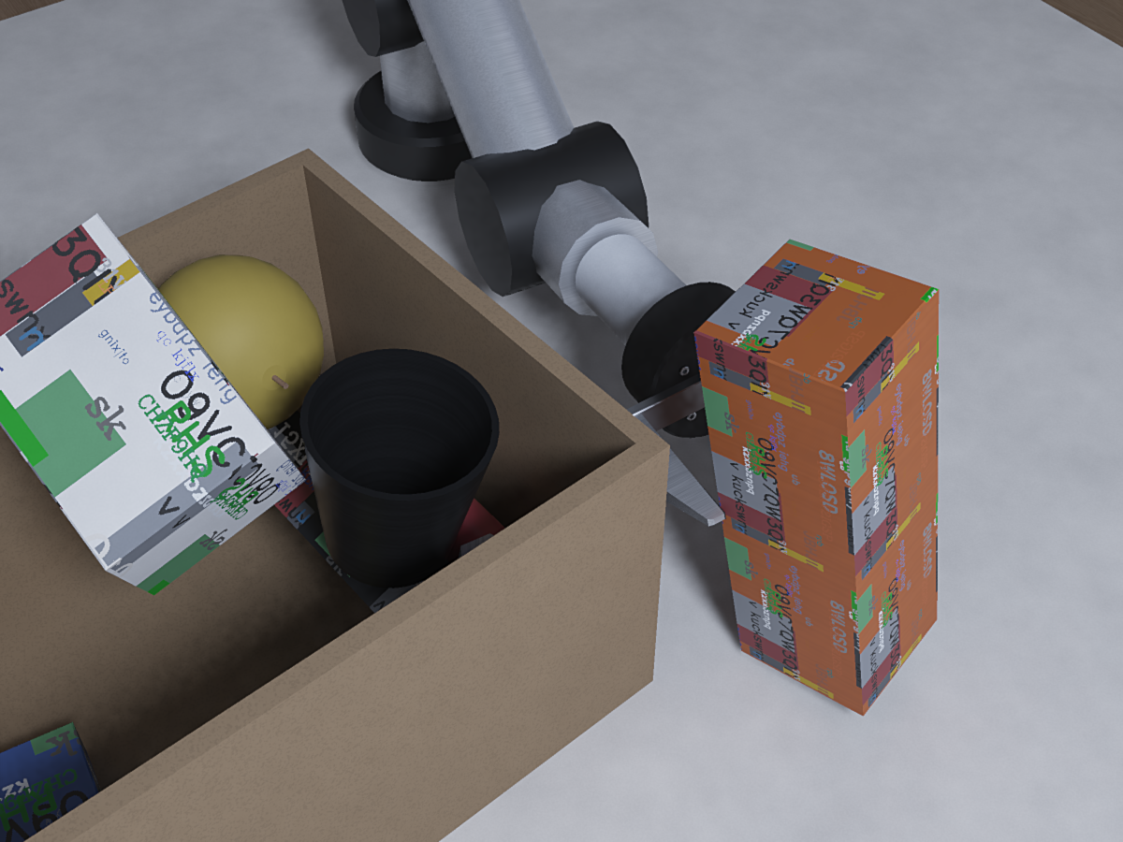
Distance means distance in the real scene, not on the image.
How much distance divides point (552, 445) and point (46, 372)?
0.213 metres

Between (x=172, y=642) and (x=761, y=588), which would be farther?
(x=172, y=642)

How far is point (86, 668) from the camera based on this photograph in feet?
2.319

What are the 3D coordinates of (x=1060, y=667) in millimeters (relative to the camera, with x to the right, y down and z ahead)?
(243, 120, 707)

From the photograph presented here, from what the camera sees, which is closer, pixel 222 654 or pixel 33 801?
pixel 33 801

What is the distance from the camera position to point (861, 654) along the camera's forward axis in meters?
0.641

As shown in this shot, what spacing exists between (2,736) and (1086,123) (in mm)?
794

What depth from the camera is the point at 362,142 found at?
976 millimetres

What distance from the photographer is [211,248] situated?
69.8 centimetres

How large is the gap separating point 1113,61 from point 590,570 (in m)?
0.693

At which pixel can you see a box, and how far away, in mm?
[128, 413], 553 mm

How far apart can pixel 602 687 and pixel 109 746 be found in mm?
231

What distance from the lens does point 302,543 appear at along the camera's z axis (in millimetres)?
759

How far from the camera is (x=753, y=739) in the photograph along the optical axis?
0.681 m

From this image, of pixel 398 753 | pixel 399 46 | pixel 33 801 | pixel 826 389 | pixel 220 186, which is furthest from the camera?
pixel 220 186

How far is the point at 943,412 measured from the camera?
2.705 feet

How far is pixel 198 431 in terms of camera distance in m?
0.551

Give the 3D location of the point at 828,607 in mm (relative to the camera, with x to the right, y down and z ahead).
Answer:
(116, 81, 632)
